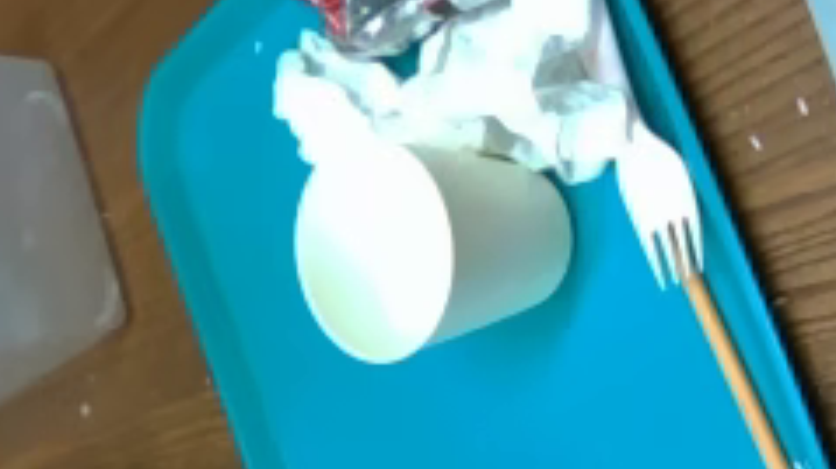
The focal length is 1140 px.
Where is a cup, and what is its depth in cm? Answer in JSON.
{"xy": [428, 225], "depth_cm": 37.0}
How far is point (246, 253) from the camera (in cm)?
56.7
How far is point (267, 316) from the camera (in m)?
0.565
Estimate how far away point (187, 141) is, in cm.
58.2
